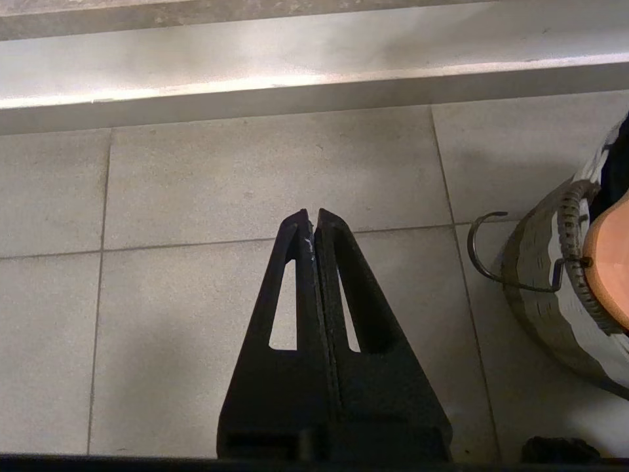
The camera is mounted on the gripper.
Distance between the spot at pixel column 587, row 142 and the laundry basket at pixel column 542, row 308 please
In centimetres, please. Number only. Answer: 40.1
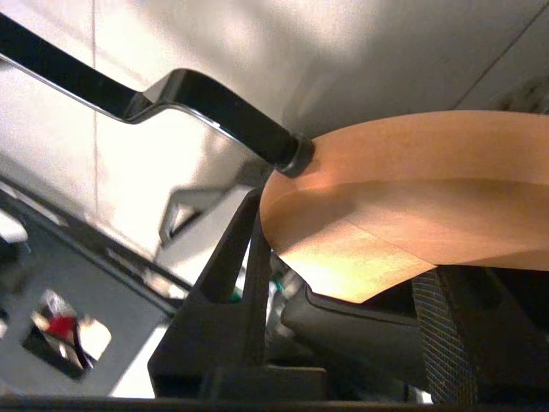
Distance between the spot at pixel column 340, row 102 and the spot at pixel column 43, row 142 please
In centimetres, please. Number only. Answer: 100.3
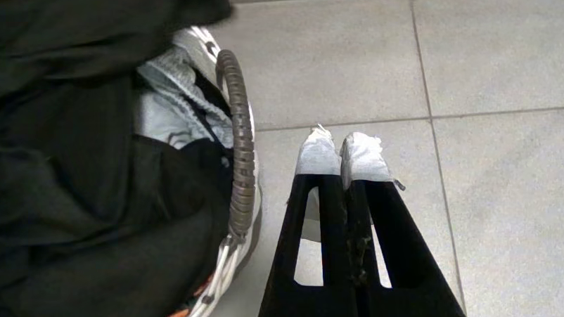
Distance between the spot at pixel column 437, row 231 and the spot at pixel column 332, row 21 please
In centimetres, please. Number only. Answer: 37.7
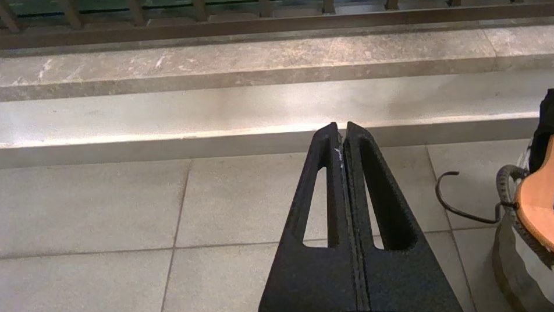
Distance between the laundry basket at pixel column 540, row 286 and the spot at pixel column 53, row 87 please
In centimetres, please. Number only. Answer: 88.9
